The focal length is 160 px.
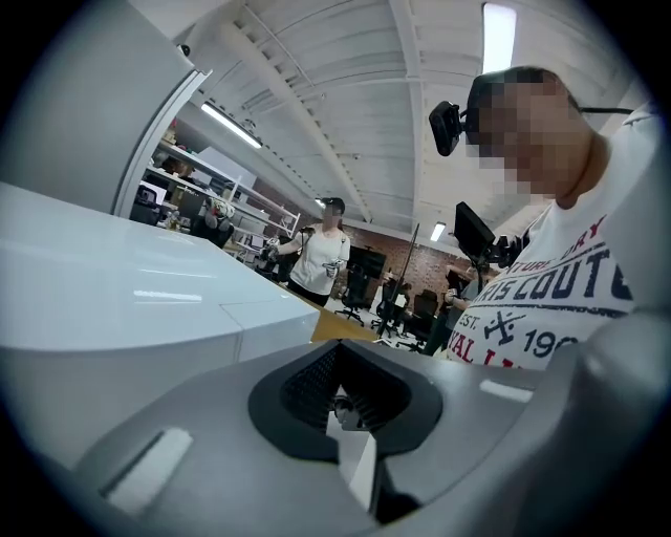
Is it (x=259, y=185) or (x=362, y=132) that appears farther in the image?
(x=259, y=185)

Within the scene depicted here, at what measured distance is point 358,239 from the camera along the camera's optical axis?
4927mm

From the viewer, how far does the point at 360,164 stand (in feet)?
8.733

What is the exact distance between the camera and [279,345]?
0.118 meters

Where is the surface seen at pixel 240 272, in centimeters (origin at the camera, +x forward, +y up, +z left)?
(18.7, -1.0, 12.4)

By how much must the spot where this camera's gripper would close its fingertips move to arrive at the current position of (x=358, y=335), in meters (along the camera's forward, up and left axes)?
(0.697, -0.329, -0.109)

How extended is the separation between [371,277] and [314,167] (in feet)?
10.932

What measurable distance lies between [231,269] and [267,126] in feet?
11.103

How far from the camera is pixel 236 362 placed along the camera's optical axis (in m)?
0.081

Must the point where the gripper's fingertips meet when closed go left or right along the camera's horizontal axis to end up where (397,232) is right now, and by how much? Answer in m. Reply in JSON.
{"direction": "right", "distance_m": 1.883}

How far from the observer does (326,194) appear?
15.025 feet

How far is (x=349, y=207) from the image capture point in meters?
4.569

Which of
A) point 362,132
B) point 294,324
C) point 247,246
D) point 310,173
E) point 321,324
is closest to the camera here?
point 294,324

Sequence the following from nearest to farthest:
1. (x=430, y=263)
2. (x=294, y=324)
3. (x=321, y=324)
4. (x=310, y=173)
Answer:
(x=294, y=324), (x=321, y=324), (x=310, y=173), (x=430, y=263)

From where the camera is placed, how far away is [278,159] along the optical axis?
10.648ft

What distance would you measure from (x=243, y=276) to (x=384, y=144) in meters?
2.668

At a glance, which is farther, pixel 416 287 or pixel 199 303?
pixel 416 287

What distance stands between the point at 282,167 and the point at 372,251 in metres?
3.415

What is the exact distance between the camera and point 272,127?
219.8cm

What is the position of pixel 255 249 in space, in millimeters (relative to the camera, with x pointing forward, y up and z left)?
(3165, 328, 1735)

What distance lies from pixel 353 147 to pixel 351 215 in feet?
8.482

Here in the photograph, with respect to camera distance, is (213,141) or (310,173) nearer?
(213,141)

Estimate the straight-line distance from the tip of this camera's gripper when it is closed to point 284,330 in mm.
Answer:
51

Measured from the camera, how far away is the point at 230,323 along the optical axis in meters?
0.080

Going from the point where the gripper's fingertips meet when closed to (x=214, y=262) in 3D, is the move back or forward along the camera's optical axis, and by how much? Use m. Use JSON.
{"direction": "forward", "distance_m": 0.064}

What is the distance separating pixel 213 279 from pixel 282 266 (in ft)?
9.946

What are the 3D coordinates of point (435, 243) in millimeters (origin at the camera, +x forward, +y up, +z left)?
(4294, 619, -2993)
